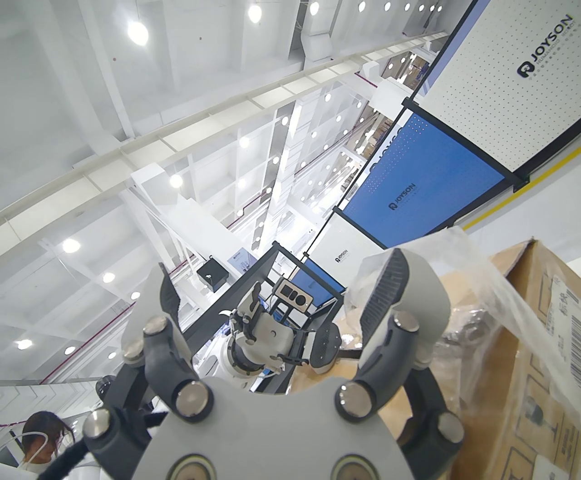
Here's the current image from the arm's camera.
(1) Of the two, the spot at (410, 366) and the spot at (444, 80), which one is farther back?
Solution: The spot at (444, 80) sits farther back.
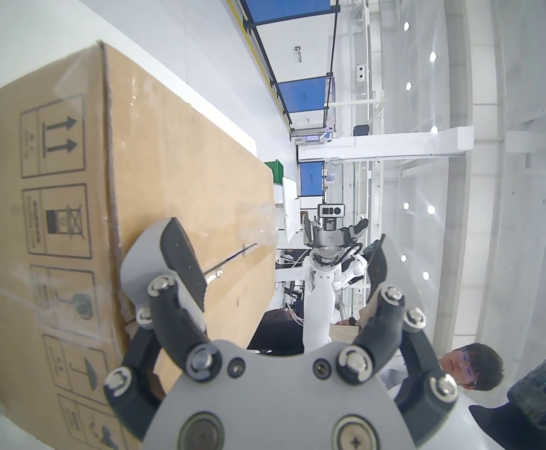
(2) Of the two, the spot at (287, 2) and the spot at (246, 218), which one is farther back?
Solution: The spot at (287, 2) sits farther back.
